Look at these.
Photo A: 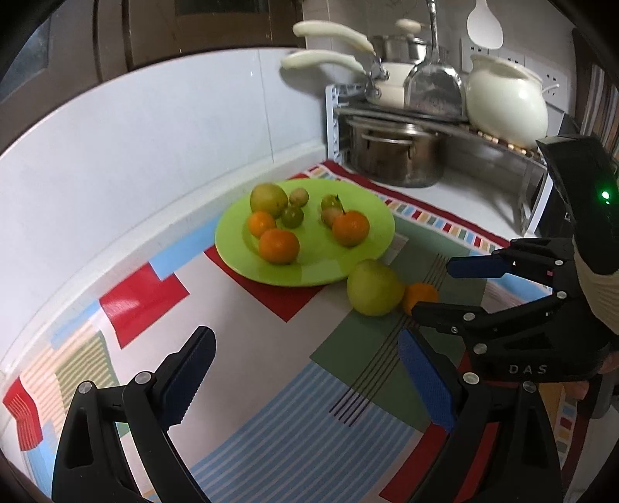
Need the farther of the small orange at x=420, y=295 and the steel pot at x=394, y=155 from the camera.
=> The steel pot
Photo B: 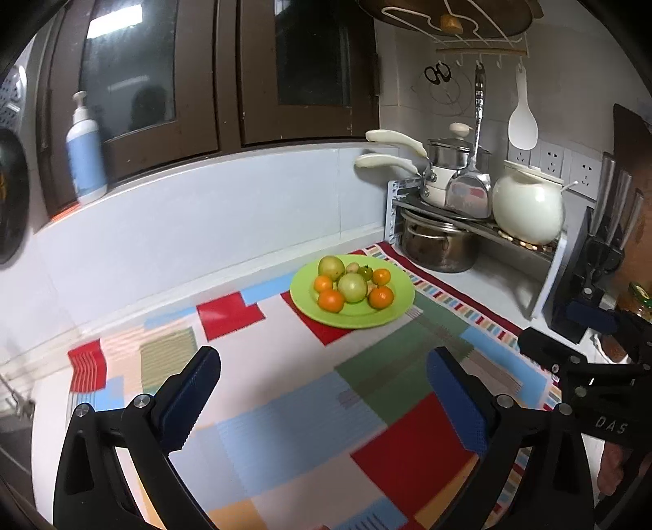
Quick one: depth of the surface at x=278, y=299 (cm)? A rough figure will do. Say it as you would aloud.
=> Forty-five centimetres
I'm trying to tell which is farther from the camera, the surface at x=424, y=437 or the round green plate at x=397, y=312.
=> The round green plate at x=397, y=312
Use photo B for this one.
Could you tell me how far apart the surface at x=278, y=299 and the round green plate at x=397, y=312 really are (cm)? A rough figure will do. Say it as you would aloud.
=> Twenty-one centimetres
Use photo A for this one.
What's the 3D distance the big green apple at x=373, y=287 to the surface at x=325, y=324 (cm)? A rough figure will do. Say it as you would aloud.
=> Six centimetres
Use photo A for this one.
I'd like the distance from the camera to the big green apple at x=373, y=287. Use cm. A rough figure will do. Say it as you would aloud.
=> Eighteen centimetres
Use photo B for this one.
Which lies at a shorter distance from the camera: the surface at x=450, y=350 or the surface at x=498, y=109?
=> The surface at x=450, y=350
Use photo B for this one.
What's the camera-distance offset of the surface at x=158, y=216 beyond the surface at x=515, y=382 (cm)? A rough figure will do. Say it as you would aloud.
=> Seven centimetres
